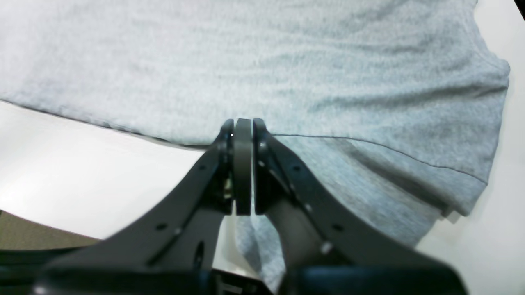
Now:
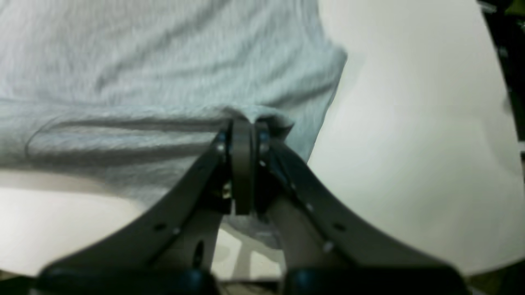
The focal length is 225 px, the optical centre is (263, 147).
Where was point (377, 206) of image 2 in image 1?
[512, 254]
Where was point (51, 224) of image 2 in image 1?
[168, 188]
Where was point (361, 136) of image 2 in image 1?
[495, 176]
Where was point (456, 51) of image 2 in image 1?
out of view
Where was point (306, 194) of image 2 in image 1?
on the gripper
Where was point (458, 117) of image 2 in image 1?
out of view
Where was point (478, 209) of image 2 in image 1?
out of view
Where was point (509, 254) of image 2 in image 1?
out of view
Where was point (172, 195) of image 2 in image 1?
on the gripper
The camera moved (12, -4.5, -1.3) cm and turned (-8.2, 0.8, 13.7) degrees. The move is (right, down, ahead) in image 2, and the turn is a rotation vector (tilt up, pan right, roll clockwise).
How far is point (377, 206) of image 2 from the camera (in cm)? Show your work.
Same point in image 1: (512, 254)
Lens distortion: too large to triangulate
Depth ≈ 21.6 cm
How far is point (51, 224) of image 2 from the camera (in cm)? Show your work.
Same point in image 1: (168, 188)
Lens distortion: small
Without the rotation = (168, 188) rotated by (8.2, -0.8, -13.7) degrees = (175, 177)
Parallax in x = 175 − 51 = 124 px
Pixels from centre = 175 − 263 = -88 px
Depth = (focal length × move right − pixels from centre × move ahead) / parallax = (225 × 12 − (-88) × (-1.3)) / 124 = (2700 − 114.4) / 124 = 2585.6 / 124 = 20.9 cm
